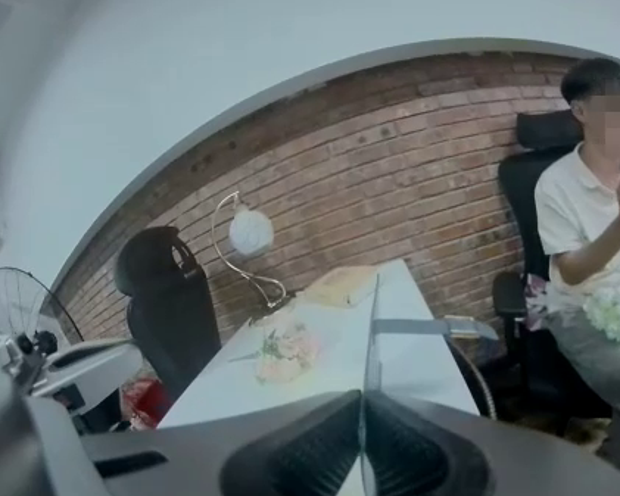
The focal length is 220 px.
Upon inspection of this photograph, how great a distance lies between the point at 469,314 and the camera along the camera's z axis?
2.475 feet

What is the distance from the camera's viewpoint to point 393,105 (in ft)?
2.28

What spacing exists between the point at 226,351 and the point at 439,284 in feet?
2.61

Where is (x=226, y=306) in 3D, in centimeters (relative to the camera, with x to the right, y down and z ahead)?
(-38.9, 25.7, 100.0)

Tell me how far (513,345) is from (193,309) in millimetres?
1100

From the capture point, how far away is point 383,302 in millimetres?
502

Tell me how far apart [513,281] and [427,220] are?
0.37 m

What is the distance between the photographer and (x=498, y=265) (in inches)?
27.24

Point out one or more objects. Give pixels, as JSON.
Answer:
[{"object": "cover", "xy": [410, 327]}]

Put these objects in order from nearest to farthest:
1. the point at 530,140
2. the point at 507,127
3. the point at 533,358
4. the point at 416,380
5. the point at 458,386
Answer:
the point at 458,386 < the point at 416,380 < the point at 533,358 < the point at 530,140 < the point at 507,127

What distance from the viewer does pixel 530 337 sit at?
0.43 m

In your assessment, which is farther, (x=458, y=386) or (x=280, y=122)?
(x=280, y=122)

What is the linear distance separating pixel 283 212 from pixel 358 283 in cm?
42.7

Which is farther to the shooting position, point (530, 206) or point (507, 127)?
point (507, 127)

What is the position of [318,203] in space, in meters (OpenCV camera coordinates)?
(0.030, -0.161, 0.821)

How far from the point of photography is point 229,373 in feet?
1.59

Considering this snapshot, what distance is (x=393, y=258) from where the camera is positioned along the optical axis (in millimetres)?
792

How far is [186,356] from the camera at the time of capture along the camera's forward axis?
58.0 cm
